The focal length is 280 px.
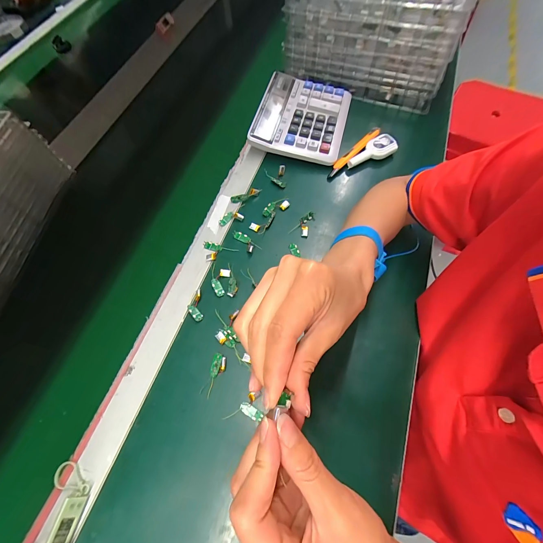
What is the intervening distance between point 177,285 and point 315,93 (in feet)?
1.402

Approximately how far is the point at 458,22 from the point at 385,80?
11.9 centimetres

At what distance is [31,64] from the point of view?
2.732ft

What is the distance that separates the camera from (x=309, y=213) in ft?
1.432

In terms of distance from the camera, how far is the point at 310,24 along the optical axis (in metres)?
0.498

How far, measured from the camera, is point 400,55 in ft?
1.545

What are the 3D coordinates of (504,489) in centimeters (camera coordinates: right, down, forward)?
(18.9, 17.7, 22.7)

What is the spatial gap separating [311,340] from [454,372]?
0.209 meters

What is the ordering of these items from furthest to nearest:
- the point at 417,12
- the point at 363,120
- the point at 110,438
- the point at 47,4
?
1. the point at 47,4
2. the point at 363,120
3. the point at 417,12
4. the point at 110,438

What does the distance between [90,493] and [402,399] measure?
36.5 cm

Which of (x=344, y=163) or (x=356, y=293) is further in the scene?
(x=344, y=163)

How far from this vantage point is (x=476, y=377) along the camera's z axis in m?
0.272

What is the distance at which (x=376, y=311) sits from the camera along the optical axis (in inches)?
14.37

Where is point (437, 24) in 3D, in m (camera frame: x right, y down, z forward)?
(0.256, -0.379, 0.430)

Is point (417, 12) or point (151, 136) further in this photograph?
point (151, 136)

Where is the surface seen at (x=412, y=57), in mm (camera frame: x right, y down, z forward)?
(237, -358, 469)

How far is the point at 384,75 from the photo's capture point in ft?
1.650

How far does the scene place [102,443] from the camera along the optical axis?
12.82 inches

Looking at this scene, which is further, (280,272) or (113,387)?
(113,387)

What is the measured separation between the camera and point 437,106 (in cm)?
51.5

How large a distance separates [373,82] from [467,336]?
481 mm

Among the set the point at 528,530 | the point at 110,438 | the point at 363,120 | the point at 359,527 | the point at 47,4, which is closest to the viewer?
the point at 359,527

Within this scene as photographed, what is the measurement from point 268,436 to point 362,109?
59.1cm
